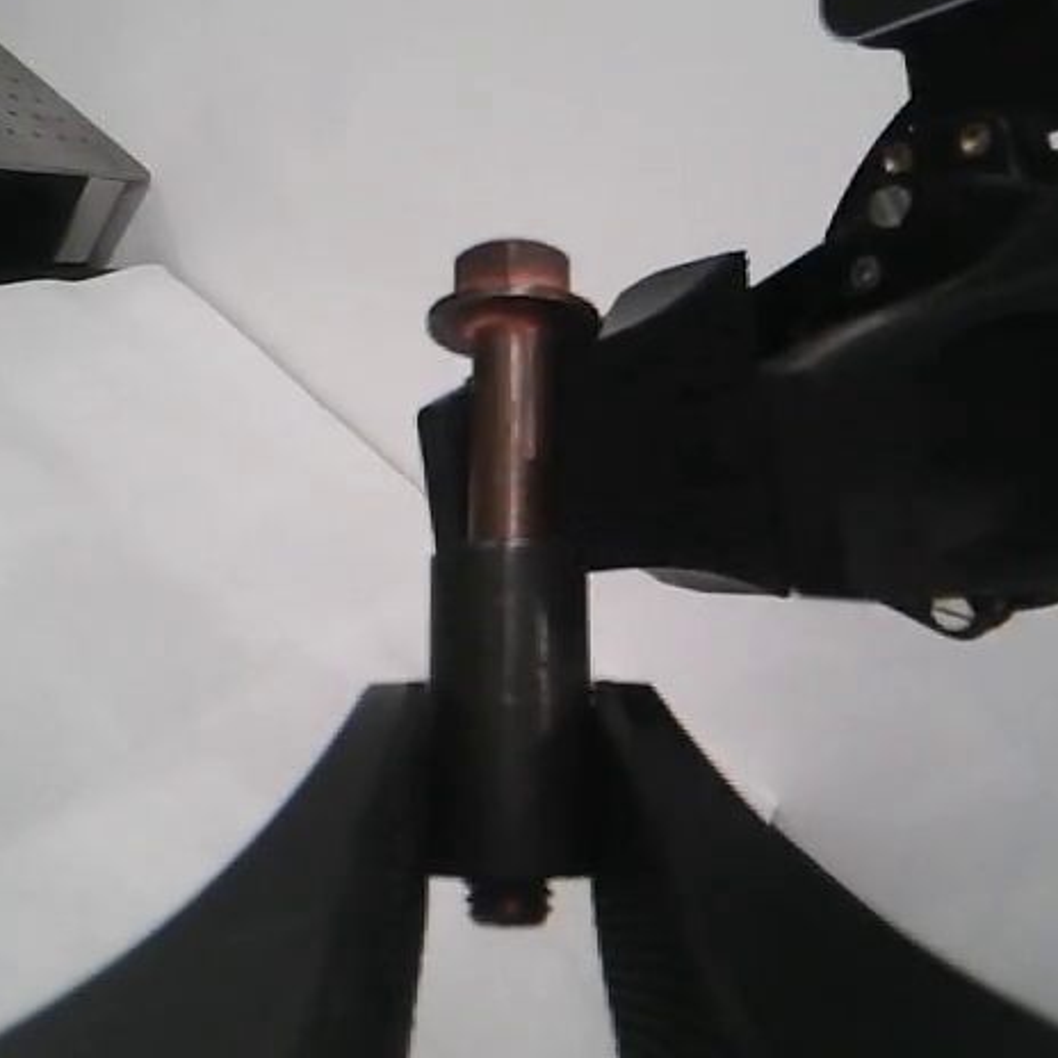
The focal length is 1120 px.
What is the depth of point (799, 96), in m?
0.637
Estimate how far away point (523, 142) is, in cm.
69.9
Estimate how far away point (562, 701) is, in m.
0.113
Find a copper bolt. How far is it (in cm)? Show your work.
Position in the image: (509, 306)
Endpoints: (514, 240), (514, 541)
Apparent size = 541 - 240 = 301 px
Physical size ≈ 3.5 cm
Depth = focal length · physical size / apparent size = 1120 · 3.5 / 301 = 13.0 cm
